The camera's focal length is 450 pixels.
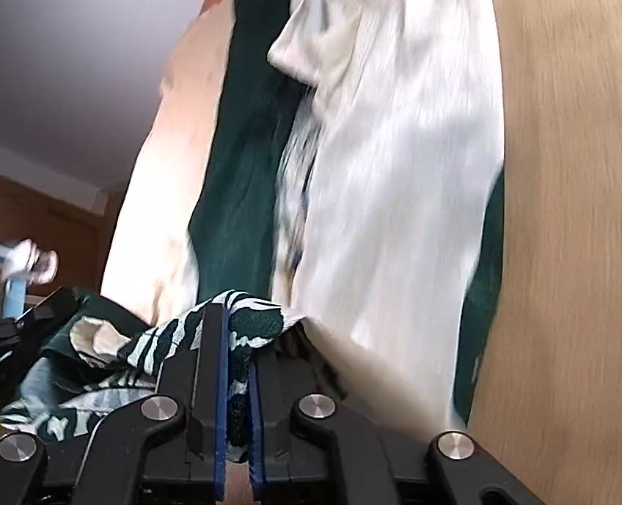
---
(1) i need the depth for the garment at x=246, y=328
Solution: Roughly 4.2 inches.
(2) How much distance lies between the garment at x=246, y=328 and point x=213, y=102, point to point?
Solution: Roughly 14.1 inches.
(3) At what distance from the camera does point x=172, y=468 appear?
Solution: Roughly 2.7 inches.
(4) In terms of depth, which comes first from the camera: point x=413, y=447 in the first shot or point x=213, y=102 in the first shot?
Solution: Point x=413, y=447 in the first shot.
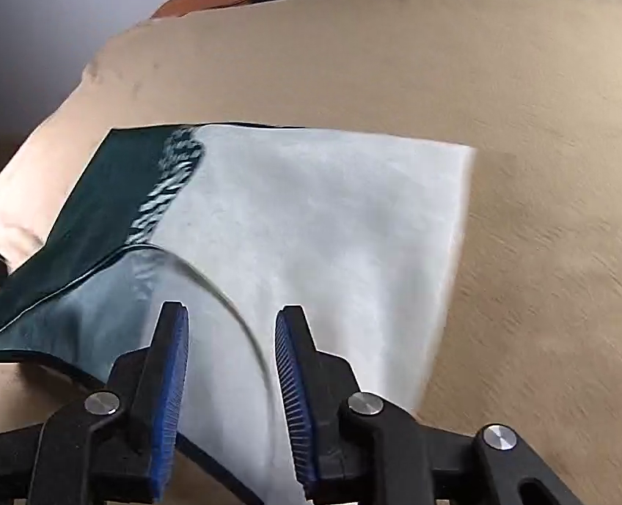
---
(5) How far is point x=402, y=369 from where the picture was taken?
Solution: Roughly 8.1 inches.
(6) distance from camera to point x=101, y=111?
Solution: Roughly 17.0 inches.
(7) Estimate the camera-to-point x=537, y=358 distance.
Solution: Roughly 7.6 inches.
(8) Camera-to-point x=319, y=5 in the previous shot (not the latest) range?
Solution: Roughly 12.2 inches.
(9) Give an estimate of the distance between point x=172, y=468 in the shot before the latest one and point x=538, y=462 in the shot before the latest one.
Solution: Roughly 5.2 inches.
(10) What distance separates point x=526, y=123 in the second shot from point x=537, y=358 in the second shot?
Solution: Roughly 5.9 inches.
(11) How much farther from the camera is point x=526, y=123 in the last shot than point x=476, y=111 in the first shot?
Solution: 2.6 inches.
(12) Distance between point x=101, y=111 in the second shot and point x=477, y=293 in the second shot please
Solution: Roughly 16.2 inches.
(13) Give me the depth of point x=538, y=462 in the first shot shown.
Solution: Roughly 5.3 inches.
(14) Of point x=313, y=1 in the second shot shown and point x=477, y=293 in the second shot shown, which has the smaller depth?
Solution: Point x=477, y=293 in the second shot shown.
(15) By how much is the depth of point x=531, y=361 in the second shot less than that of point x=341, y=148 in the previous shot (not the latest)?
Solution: 2.4 inches.
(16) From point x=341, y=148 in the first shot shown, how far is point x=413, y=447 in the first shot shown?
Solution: Roughly 7.9 inches.
